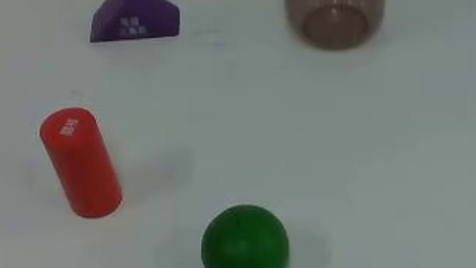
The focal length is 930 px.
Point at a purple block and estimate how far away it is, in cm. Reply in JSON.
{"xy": [133, 11], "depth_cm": 60.0}
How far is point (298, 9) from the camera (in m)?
0.574
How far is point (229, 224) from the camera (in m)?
0.448
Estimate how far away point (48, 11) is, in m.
0.639
